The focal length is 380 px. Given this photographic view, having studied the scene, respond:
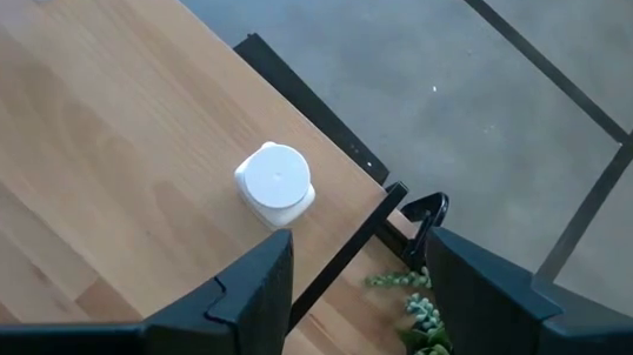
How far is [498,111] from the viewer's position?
5.036ft

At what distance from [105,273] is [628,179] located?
1.995 metres

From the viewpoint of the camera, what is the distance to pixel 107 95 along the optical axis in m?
0.305

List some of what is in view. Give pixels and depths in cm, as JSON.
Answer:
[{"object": "white bottle", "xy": [273, 183], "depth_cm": 22.4}]

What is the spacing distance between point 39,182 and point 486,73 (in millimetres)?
1639

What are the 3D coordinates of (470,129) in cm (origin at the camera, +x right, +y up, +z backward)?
(61.0, 18.9, -148.9)

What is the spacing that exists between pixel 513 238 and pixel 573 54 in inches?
36.92

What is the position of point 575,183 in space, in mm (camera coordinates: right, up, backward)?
(1073, -27, -1526)

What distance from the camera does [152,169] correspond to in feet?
0.978

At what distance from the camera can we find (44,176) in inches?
11.20

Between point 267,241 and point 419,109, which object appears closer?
point 267,241

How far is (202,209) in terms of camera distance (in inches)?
11.70

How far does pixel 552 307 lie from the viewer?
0.061 metres

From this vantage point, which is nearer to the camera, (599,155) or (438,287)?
(438,287)

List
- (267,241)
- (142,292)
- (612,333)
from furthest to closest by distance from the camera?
(142,292)
(267,241)
(612,333)

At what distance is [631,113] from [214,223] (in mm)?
2077

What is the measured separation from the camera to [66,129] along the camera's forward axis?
0.967ft

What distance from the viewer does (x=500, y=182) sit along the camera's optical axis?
146.0cm
